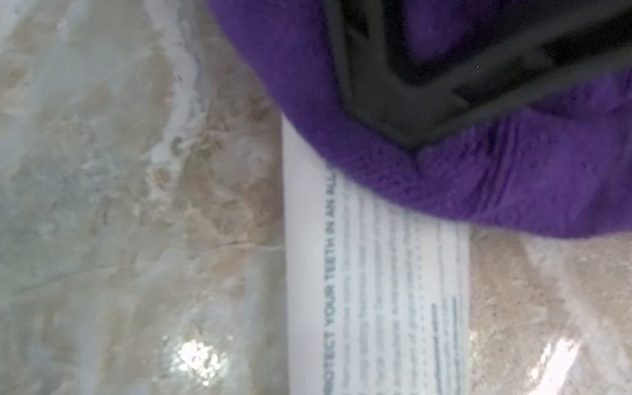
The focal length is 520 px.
Is the camera more than 7 centimeters away from pixel (360, 133)? yes
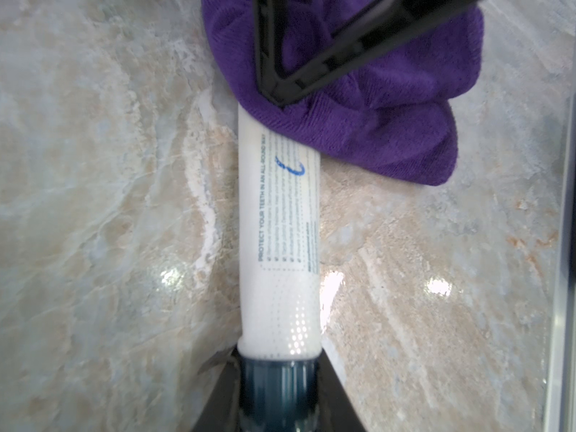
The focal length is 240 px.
Is the camera more than 7 centimeters away from pixel (76, 138)? yes
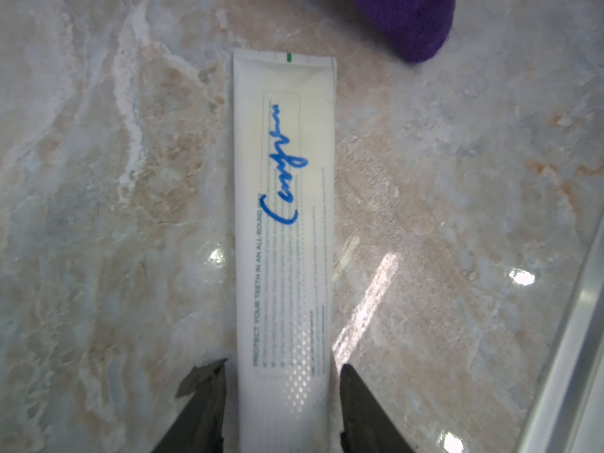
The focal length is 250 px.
Is the camera more than 4 centimeters away from pixel (173, 246)? yes
